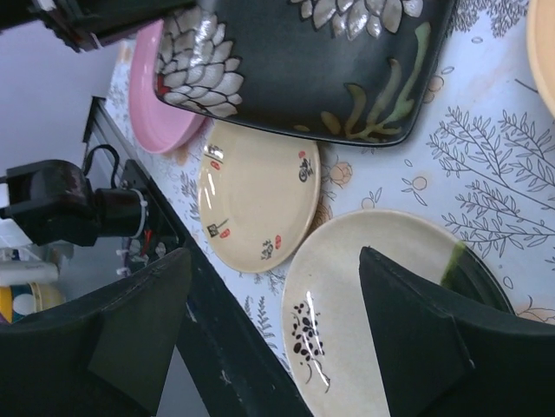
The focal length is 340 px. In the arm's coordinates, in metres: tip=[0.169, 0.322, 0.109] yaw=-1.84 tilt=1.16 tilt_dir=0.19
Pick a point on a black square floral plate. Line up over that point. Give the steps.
Black square floral plate: at (338, 71)
Going straight down, the gripper lands at: (383, 252)
Error right in the image ≈ -0.015 m
Error up in the image ≈ 0.116 m
Image right, in the arm's axes = (cos(yaw), sin(yaw)) = (cos(-1.84), sin(-1.84)) = (-0.266, -0.964)
Image up, in the arm's axes = (-sin(yaw), cos(yaw)) = (0.964, -0.266)
Move = error right × image right + error up × image up = -0.015 × (-0.266, -0.964) + 0.116 × (0.964, -0.266) = (0.116, -0.016) m
Goal = tip + move = (0.169, 0.322) + (0.116, -0.016) = (0.285, 0.306) m
Length of the move = √(0.116² + (-0.016)²) = 0.117 m
Lined up to begin with (within 0.02 m)? 0.117 ≥ 0.02, so no
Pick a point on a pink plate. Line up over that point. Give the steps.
Pink plate: at (162, 126)
Going straight down, the gripper lands at: (383, 252)
Error right in the image ≈ -0.283 m
Error up in the image ≈ 0.148 m
Image right, in the arm's axes = (cos(yaw), sin(yaw)) = (cos(-1.84), sin(-1.84)) = (-0.266, -0.964)
Image up, in the arm's axes = (-sin(yaw), cos(yaw)) = (0.964, -0.266)
Move = error right × image right + error up × image up = -0.283 × (-0.266, -0.964) + 0.148 × (0.964, -0.266) = (0.218, 0.233) m
Goal = tip + move = (0.169, 0.322) + (0.218, 0.233) = (0.387, 0.555) m
Length of the move = √(0.218² + 0.233²) = 0.319 m
Lined up to begin with (within 0.02 m)? 0.319 ≥ 0.02, so no
